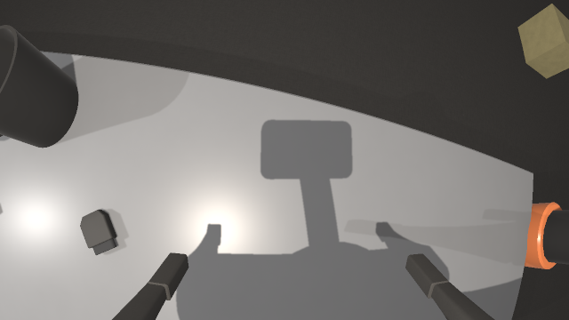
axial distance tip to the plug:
5.9 centimeters.
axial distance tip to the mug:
3.6 centimeters.
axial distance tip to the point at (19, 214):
5.8 centimeters.
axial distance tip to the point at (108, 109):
10.3 centimeters.
